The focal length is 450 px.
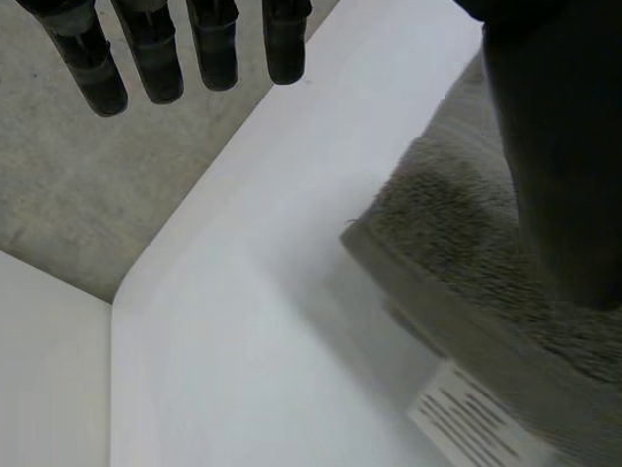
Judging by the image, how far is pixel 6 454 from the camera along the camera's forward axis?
1.031ft

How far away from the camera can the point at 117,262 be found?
0.601 metres

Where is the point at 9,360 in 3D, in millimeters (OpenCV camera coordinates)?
(-269, 113, 392)

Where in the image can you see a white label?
(480, 426)

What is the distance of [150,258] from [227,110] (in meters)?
0.214

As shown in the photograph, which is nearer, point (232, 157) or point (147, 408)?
point (147, 408)

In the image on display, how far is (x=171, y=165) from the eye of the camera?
1.906 feet

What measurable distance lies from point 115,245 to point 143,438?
1.050 ft

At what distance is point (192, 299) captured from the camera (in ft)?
1.323

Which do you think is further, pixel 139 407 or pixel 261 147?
pixel 261 147

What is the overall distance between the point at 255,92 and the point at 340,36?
139mm

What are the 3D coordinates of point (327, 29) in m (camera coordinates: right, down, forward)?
(0.020, -0.251, 0.552)

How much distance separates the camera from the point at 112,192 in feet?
1.856

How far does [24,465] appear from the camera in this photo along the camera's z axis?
316mm

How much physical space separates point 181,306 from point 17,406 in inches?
5.88

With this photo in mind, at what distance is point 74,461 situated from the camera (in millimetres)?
345

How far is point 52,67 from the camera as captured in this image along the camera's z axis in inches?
19.40

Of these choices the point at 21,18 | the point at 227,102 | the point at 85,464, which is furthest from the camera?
the point at 227,102
